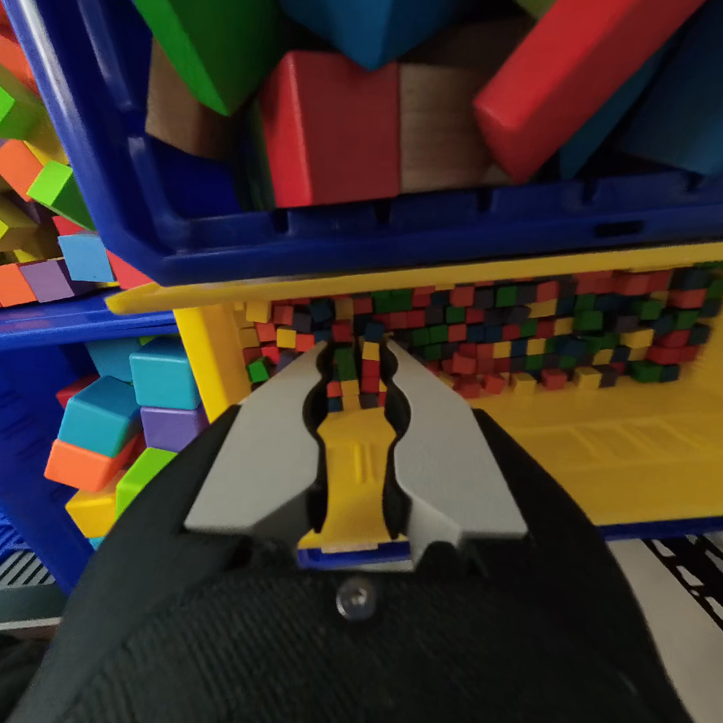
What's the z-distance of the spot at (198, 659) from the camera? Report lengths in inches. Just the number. 1.7
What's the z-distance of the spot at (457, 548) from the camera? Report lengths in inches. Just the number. 2.4
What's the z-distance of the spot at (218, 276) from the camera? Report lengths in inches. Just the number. 4.0
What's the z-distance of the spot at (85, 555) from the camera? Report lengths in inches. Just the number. 11.8
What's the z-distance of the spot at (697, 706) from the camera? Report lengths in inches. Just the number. 9.9
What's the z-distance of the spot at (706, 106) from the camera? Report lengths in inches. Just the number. 3.7
